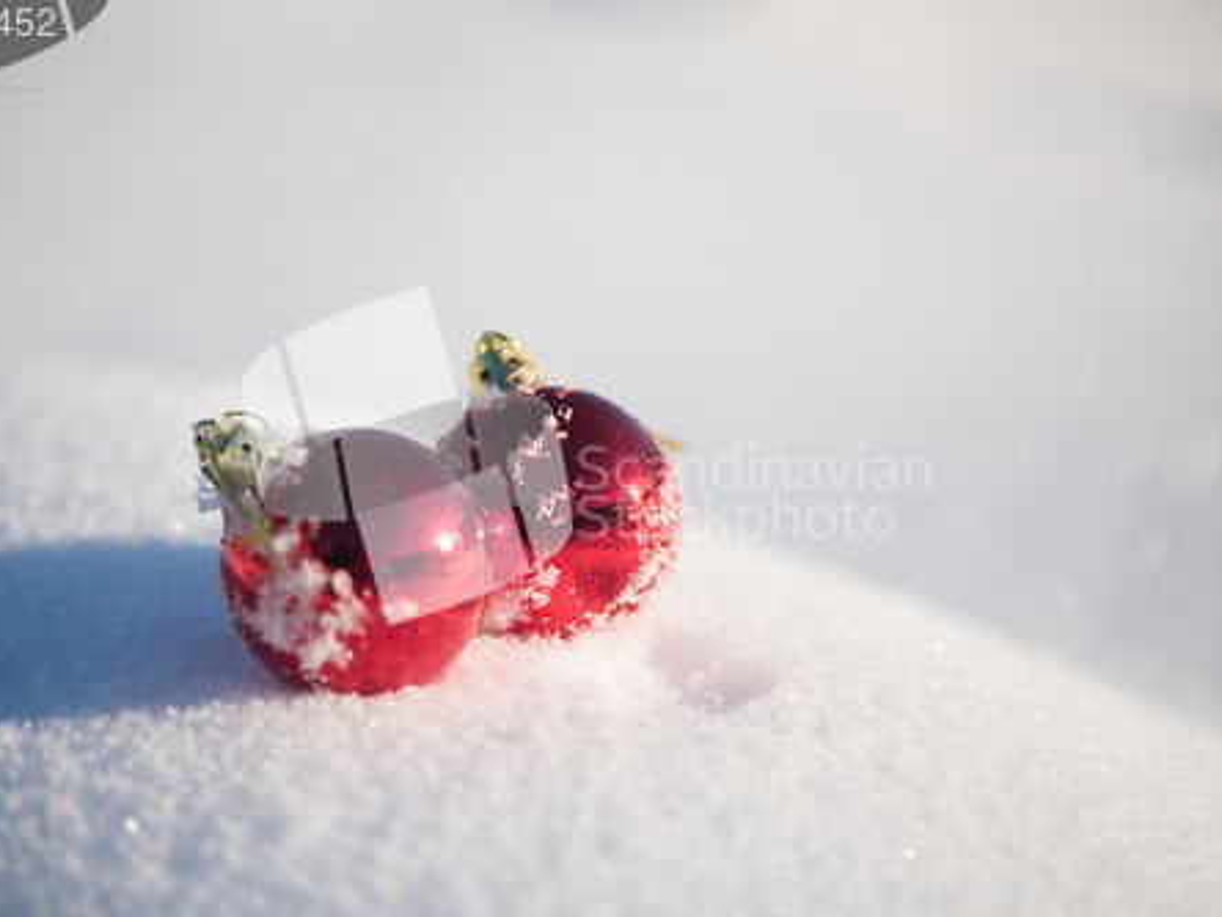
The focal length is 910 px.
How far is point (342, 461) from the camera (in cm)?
21.1
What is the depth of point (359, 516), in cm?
20.6
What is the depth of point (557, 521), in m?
0.243
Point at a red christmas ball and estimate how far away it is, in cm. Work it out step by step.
Pixel: (356, 565)
Endpoints: (243, 637), (466, 494)
Size in pixels = √((466 − 243)² + (637 − 494)²) = 265 px
True size ≈ 6.0 cm
Depth = focal length × true size ÷ size in pixels = 910 × 6.0 ÷ 265 = 20.6 cm
